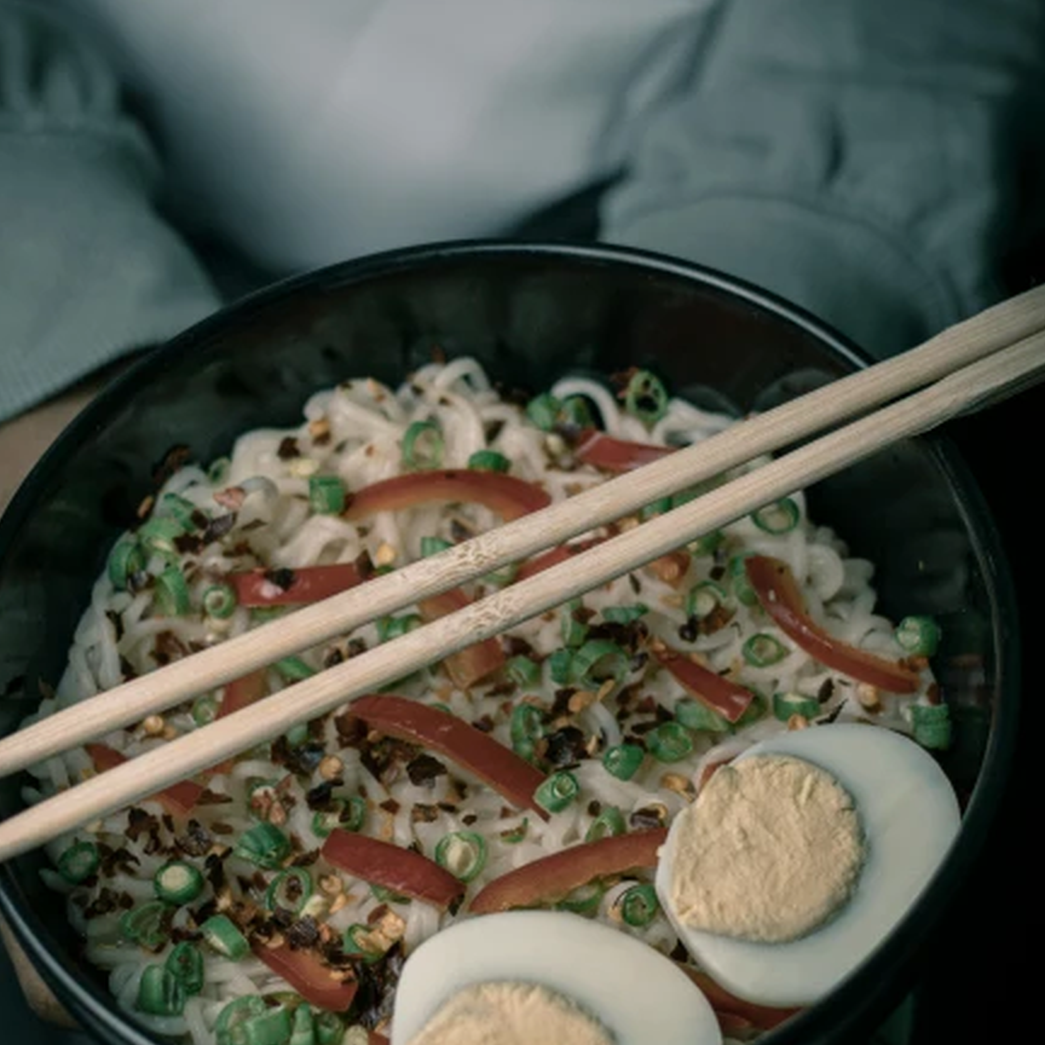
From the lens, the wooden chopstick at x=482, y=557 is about 38.1 cm away.
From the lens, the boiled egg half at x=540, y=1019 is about 36.8 cm away.
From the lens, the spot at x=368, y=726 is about 40.8 cm away.
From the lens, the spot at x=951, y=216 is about 48.8 cm away.
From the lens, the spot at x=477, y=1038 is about 36.6 cm away.
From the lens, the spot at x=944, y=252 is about 48.7 cm away.
